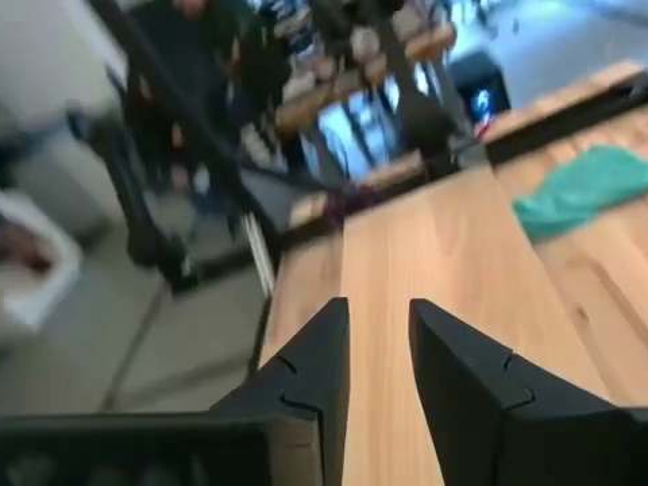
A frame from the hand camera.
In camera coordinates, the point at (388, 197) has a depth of 0.85 m.
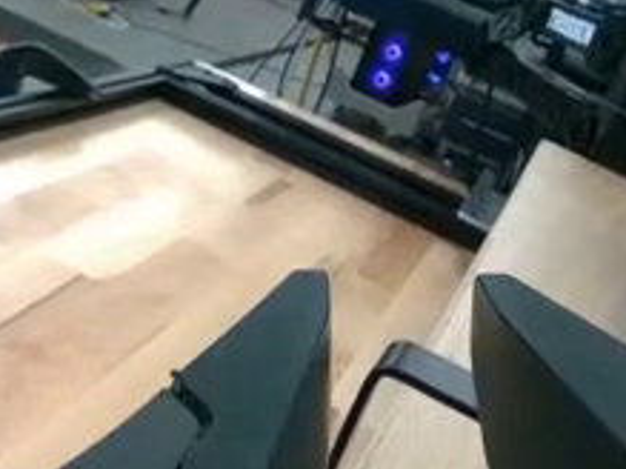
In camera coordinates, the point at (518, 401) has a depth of 0.09 m.
